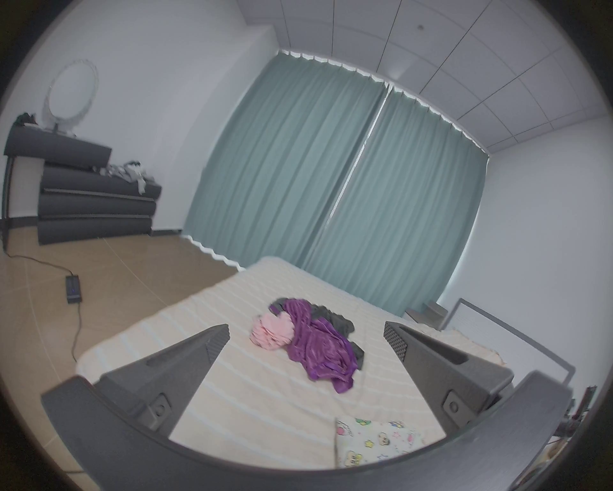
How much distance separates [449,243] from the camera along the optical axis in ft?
5.300

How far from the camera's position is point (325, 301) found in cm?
105.0

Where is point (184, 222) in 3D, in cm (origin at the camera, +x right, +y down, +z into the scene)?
(-156.4, -30.4, 182.4)

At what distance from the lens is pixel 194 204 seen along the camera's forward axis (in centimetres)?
180.8

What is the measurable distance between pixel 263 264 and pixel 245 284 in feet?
1.278

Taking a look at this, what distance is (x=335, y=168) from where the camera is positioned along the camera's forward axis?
163.0cm

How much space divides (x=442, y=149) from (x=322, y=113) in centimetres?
152.5

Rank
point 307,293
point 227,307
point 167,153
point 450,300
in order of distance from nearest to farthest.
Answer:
1. point 227,307
2. point 307,293
3. point 167,153
4. point 450,300

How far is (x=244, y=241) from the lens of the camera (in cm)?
180.7

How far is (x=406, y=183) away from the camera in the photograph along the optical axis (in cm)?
158.0

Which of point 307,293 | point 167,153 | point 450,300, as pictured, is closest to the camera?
point 307,293

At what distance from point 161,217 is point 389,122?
9.180 feet

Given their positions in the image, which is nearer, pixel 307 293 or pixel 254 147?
pixel 307 293

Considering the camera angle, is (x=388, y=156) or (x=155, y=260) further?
(x=388, y=156)

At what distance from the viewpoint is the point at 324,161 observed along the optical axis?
1.632m

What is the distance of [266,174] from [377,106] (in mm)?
1550

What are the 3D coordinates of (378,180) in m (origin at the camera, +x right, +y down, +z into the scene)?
(0.771, -0.693, 1.607)

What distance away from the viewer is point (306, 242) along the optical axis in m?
1.731

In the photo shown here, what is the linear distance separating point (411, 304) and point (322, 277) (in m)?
1.199

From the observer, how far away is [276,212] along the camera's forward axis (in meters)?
1.735

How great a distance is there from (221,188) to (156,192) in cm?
72.5

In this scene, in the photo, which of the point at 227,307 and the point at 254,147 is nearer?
the point at 227,307

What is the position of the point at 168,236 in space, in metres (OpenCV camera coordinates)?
(-1.658, -0.108, 1.644)
